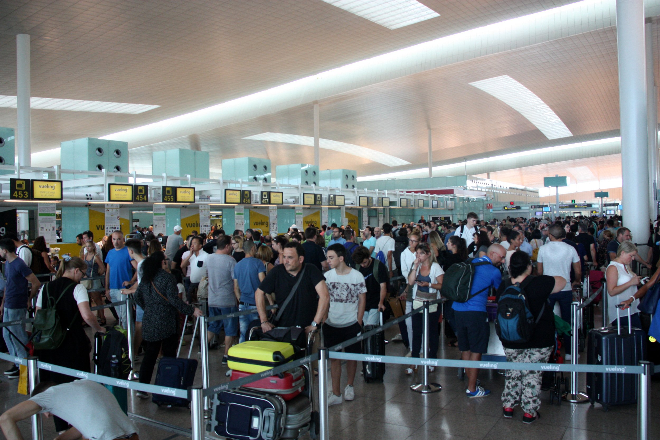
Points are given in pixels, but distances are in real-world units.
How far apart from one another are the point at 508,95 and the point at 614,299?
23.1m

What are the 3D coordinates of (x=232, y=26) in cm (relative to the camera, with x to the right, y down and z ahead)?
(-309, -615, 1535)

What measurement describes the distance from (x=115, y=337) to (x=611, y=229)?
11.9 metres

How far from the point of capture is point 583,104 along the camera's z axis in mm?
29328

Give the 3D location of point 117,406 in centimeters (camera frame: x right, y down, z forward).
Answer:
(-142, 124, 321)

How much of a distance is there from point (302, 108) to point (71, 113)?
11348 millimetres

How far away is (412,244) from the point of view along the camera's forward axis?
6.99 m

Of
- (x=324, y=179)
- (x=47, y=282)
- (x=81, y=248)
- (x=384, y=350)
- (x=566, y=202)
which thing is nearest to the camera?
(x=47, y=282)

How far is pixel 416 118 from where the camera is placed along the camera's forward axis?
31.0 m

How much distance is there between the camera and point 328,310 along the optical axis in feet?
15.1

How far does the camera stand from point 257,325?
207 inches

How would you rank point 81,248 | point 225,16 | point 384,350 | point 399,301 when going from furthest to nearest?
point 225,16 → point 81,248 → point 399,301 → point 384,350

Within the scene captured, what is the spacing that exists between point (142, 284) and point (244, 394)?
6.83ft

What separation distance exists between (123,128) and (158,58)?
1271cm

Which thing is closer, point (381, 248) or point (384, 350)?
point (384, 350)

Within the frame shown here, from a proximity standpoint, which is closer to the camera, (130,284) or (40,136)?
(130,284)

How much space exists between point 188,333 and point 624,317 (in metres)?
6.67

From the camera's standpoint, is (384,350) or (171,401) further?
(384,350)

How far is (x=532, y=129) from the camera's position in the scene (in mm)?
35531

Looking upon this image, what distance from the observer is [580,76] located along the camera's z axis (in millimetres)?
23672

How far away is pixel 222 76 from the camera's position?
66.1ft

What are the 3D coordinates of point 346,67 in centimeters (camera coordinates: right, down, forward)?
(79, -728, 2300)

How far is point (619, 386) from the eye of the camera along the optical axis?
14.8ft
